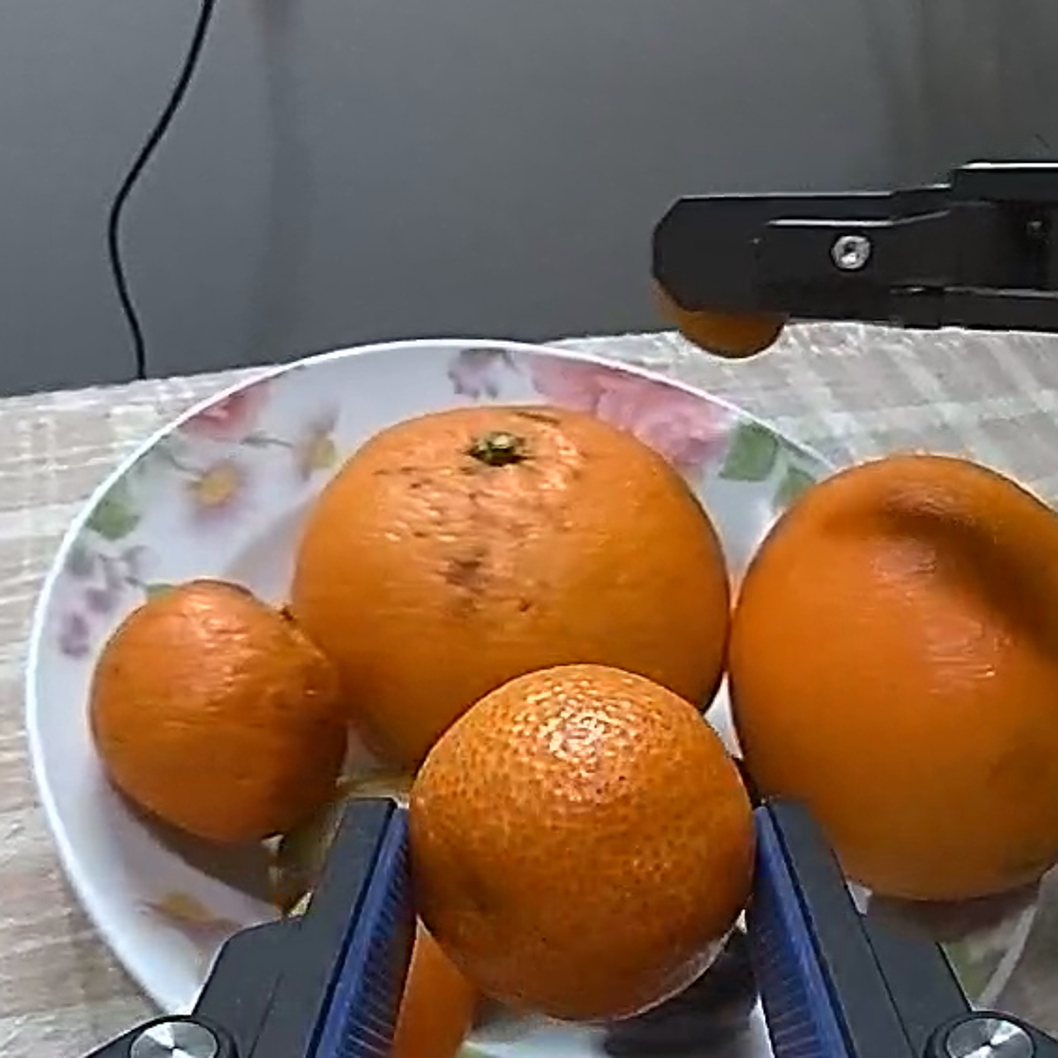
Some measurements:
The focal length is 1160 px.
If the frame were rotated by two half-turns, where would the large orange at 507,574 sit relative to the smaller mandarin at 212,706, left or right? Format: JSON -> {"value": "right"}
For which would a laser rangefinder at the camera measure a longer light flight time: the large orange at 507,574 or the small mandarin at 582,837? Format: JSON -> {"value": "the large orange"}
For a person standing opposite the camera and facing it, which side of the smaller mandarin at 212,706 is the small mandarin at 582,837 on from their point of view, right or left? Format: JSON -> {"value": "left"}
